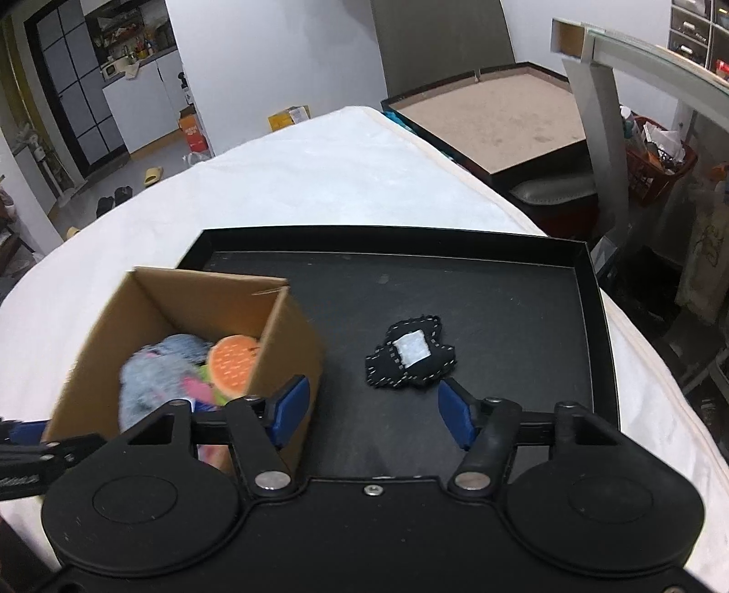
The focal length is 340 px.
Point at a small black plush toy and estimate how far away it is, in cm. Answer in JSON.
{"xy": [411, 357], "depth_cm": 23.0}
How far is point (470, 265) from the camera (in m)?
0.293
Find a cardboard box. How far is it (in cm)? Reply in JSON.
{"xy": [153, 305], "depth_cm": 23.7}
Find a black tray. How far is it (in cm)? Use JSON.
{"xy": [517, 303], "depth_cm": 26.4}
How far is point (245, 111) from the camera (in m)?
1.235
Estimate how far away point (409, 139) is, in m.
0.461
